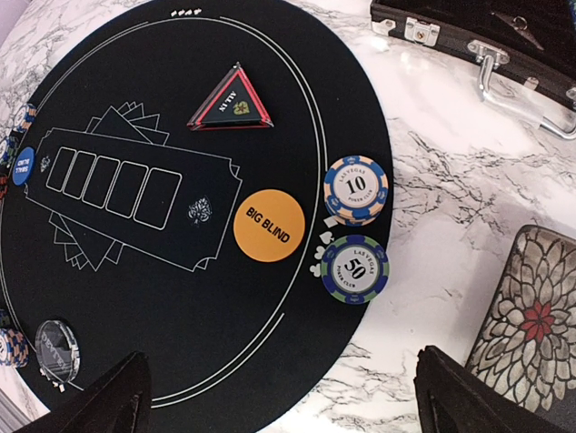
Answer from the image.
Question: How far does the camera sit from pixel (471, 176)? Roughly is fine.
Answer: The depth of pixel (471, 176) is 8 inches.

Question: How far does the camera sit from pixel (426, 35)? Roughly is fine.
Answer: The depth of pixel (426, 35) is 8 inches.

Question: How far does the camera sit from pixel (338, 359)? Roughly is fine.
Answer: The depth of pixel (338, 359) is 7 inches.

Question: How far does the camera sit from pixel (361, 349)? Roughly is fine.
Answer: The depth of pixel (361, 349) is 7 inches.

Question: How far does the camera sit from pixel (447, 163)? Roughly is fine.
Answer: The depth of pixel (447, 163) is 8 inches.

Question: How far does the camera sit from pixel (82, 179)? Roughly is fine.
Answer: The depth of pixel (82, 179) is 10 inches.

